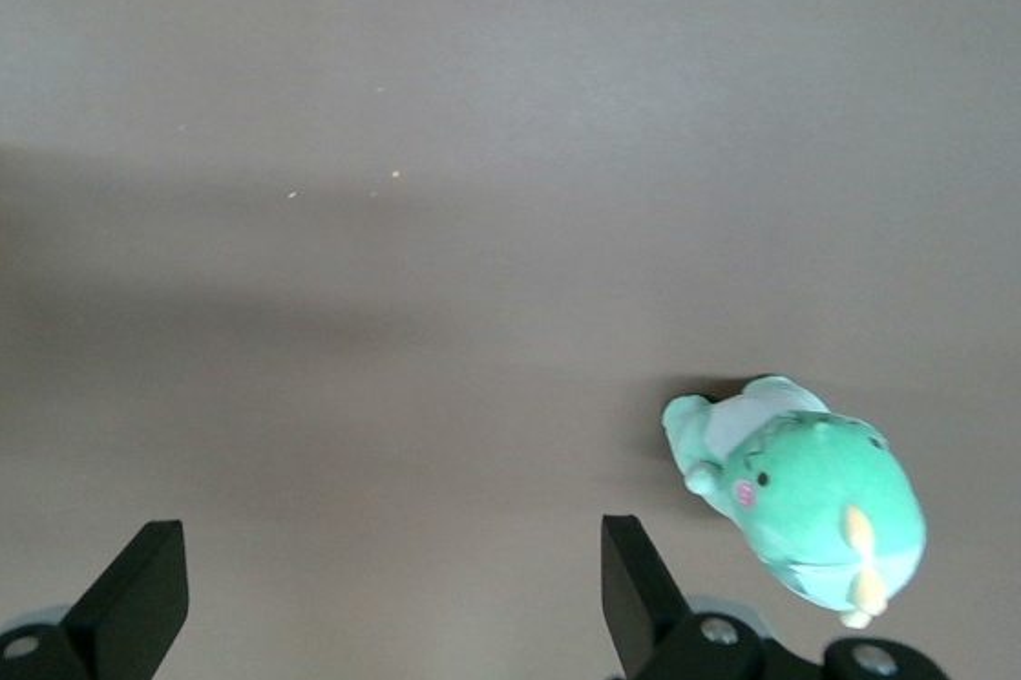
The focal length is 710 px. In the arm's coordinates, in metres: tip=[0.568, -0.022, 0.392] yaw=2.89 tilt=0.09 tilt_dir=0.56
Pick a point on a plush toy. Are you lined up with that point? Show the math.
Plush toy: at (802, 492)
Where the gripper would land: (453, 258)
Error right in the picture ≈ 0.200 m
Error up in the picture ≈ -0.107 m
Picture right, in the arm's axes = (cos(yaw), sin(yaw)) = (cos(2.89), sin(2.89)) = (-0.969, 0.249)
Picture up, in the arm's axes = (-sin(yaw), cos(yaw)) = (-0.249, -0.969)
Move = error right × picture right + error up × picture up = 0.200 × (-0.969, 0.249) + (-0.107) × (-0.249, -0.969) = (-0.167, 0.153) m
New position = tip + move = (0.568, -0.022) + (-0.167, 0.153) = (0.401, 0.131) m
Distance to move = √((-0.167)² + 0.153²) = 0.226 m
Lined up (within 0.02 m)? 0.226 ≥ 0.02, so no
